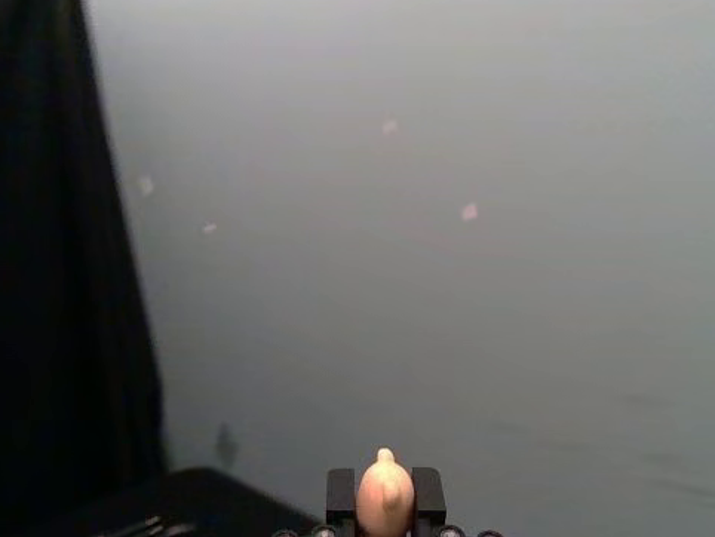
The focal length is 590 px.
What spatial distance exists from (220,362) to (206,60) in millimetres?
407

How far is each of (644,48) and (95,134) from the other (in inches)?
34.25

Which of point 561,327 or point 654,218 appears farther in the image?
point 561,327

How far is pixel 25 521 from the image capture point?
2.972 feet

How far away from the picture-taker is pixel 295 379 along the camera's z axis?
69.9cm

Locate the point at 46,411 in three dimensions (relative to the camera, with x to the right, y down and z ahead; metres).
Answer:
(-0.508, 0.234, 0.935)

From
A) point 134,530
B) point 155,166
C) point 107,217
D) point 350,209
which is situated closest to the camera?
point 134,530

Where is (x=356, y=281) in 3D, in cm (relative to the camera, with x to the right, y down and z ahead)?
(-0.1, 1.3, 59.6)

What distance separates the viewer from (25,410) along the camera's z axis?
0.913 meters

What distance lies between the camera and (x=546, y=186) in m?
0.430

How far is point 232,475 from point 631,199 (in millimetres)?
696

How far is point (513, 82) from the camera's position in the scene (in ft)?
1.442

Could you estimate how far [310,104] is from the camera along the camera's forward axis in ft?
2.010

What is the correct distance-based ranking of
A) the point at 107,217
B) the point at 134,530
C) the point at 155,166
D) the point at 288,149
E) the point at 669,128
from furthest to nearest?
the point at 107,217, the point at 155,166, the point at 288,149, the point at 134,530, the point at 669,128

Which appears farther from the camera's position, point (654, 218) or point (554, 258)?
point (554, 258)

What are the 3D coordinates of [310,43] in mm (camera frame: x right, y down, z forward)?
(-47, -226, 600)

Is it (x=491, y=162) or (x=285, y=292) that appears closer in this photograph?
(x=491, y=162)

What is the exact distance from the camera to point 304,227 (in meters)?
0.647

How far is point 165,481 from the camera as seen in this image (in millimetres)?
872

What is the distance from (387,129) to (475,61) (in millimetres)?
105

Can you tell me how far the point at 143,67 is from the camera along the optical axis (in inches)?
34.49

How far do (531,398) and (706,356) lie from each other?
136mm

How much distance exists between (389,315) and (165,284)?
0.494m
